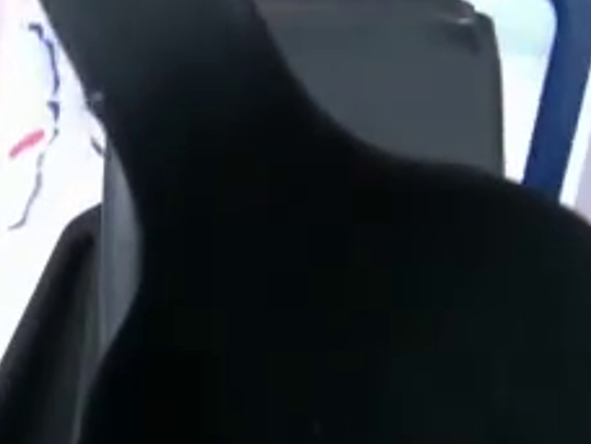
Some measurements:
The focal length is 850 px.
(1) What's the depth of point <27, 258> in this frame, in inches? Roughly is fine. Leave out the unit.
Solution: 11
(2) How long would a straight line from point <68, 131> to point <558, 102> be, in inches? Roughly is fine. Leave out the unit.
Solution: 6
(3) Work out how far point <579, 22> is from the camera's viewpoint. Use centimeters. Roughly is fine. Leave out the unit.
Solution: 24
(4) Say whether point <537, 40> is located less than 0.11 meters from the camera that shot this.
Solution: no
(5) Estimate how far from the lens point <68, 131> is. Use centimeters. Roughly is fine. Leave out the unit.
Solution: 28
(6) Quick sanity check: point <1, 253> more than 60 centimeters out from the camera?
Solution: no
